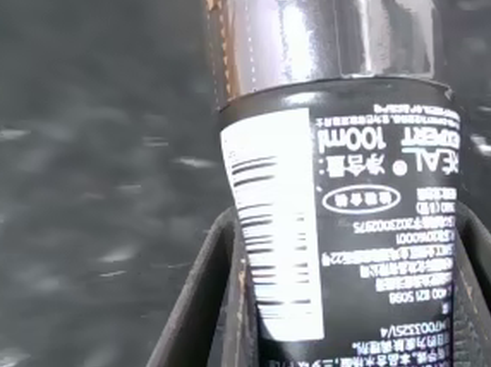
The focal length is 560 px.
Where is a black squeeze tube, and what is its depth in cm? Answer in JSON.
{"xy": [337, 115], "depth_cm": 8.7}
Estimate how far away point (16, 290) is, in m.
0.178
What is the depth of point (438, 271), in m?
0.094
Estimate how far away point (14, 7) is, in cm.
20.2
